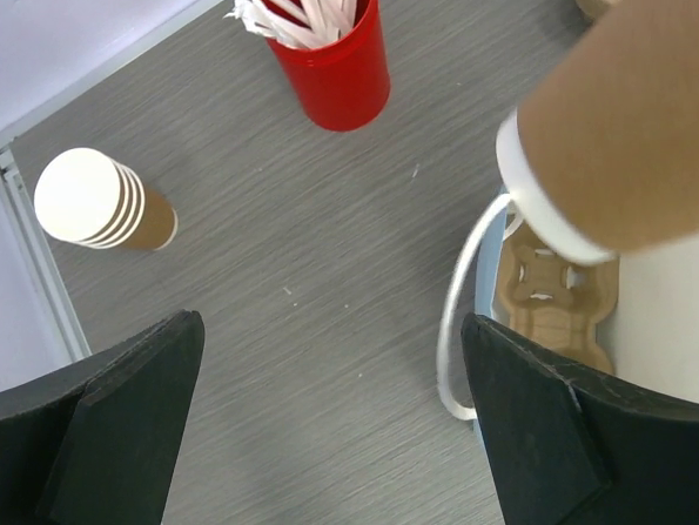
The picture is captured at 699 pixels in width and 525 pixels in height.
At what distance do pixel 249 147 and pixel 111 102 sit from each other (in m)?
0.206

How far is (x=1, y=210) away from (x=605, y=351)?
2.456ft

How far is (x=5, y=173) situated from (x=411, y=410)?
2.016 ft

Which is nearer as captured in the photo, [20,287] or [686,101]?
[686,101]

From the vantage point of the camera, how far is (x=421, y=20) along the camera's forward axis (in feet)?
1.731

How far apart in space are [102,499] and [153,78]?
0.600 metres

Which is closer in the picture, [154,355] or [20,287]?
[154,355]

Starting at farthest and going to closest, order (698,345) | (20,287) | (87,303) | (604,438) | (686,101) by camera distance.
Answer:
(20,287) → (87,303) → (698,345) → (686,101) → (604,438)

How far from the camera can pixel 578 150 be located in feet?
0.430

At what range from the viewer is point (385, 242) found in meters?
0.495

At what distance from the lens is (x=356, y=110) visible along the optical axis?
0.486m

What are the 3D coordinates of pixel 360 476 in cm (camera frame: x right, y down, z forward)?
(1.1, 21.5, 46.2)

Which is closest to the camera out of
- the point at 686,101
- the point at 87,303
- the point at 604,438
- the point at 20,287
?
the point at 604,438

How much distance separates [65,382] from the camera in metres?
0.085

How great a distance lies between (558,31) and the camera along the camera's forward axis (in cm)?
49.8

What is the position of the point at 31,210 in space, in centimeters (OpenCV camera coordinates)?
(-41.4, -6.7, 58.8)

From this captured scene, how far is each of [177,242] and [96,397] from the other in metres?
0.482

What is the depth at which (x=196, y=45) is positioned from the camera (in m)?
0.573

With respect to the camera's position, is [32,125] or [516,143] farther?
[32,125]

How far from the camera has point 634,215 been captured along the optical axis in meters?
0.130

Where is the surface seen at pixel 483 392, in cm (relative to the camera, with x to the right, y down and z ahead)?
(3.7, 3.6, 12.8)

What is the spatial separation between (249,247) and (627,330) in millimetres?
395

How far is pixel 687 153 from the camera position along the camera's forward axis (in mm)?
111
